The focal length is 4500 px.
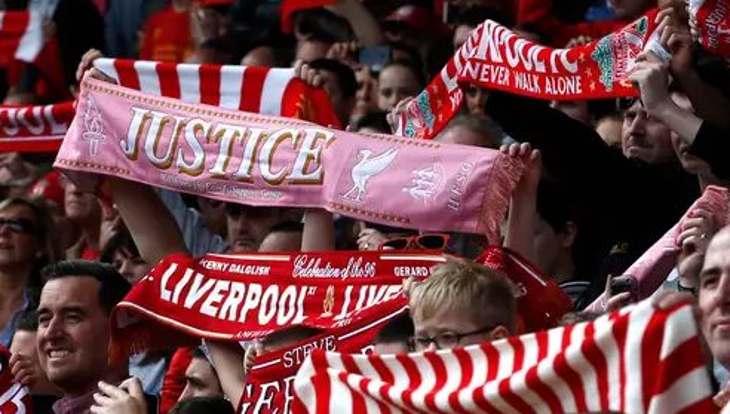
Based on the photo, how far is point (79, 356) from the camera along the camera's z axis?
13912 mm

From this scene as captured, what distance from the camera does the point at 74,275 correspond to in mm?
14232

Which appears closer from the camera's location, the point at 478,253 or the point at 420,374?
the point at 420,374

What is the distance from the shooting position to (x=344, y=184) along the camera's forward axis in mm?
14110

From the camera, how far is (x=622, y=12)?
17.8 meters

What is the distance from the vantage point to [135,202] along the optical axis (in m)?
15.9

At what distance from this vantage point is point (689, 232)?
11.7m

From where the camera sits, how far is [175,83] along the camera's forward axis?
16532 mm

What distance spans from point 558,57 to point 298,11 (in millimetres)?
5830

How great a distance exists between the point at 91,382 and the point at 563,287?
1513 mm

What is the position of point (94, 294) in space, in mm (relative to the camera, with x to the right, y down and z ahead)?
(-848, 274, 14107)

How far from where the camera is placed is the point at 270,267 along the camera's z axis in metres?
13.9

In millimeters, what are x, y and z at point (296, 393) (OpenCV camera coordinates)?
(-144, 389, 9378)

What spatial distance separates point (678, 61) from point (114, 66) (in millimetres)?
3958

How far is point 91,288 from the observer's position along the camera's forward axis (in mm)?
14130

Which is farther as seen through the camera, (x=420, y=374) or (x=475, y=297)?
(x=475, y=297)

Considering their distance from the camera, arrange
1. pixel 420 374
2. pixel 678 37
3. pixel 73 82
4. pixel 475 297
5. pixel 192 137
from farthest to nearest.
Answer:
pixel 73 82
pixel 192 137
pixel 678 37
pixel 475 297
pixel 420 374

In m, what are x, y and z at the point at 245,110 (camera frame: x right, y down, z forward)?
(-0.43, -0.35, 16.30)

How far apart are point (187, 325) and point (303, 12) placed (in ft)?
21.0

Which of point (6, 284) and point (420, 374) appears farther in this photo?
point (6, 284)

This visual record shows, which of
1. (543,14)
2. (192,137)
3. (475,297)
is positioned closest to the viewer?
(475,297)

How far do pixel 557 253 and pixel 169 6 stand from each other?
9.76 meters

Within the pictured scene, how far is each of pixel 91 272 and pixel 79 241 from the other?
404 centimetres
